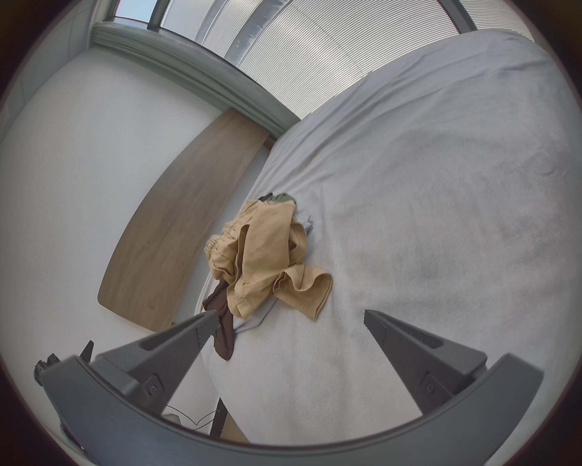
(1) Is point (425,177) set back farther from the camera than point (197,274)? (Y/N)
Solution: N
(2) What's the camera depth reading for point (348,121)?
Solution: 415 mm
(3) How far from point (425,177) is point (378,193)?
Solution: 76 mm
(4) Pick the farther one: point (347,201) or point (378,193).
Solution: point (347,201)
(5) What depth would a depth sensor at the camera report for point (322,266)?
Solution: 251 mm
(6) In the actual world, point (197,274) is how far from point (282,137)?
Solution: 1068 mm
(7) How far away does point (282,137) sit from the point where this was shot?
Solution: 1060 mm
